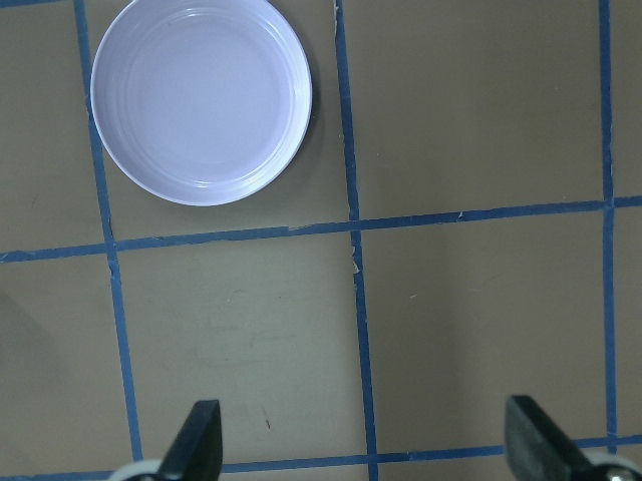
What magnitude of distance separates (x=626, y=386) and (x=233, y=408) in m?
0.394

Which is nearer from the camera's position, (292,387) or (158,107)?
(158,107)

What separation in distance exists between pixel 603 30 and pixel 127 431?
60.7 cm

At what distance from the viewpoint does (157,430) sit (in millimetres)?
481

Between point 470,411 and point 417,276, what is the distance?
0.148 m

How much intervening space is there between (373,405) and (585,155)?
1.040 feet

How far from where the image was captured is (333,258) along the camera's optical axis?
456 mm

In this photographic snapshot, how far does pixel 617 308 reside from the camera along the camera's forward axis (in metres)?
0.452

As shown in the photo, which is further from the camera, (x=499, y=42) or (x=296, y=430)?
(x=296, y=430)

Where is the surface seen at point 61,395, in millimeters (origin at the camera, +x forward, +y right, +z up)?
(481, -271, -159)

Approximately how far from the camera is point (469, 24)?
429 mm

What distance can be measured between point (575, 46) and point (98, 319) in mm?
529

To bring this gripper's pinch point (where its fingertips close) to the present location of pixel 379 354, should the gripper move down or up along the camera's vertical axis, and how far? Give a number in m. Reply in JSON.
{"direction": "down", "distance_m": 0.054}

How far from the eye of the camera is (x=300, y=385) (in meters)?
0.471

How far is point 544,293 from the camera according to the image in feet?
1.485

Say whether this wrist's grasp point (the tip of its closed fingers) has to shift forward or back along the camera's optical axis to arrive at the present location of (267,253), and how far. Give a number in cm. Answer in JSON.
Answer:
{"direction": "forward", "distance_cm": 29.8}

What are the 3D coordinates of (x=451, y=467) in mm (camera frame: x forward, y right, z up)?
(474, 131, -230)

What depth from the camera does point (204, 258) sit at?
1.510ft

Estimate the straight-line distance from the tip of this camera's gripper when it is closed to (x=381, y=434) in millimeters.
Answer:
345

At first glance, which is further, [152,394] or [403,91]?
[152,394]

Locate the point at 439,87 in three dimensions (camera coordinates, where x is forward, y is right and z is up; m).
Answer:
(0.436, 0.109, 0.145)

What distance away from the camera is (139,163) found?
0.437m

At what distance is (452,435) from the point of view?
1.544 feet

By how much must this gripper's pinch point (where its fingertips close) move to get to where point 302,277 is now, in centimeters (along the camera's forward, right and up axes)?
(29.9, -3.3, 2.3)

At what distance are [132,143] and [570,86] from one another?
413 millimetres
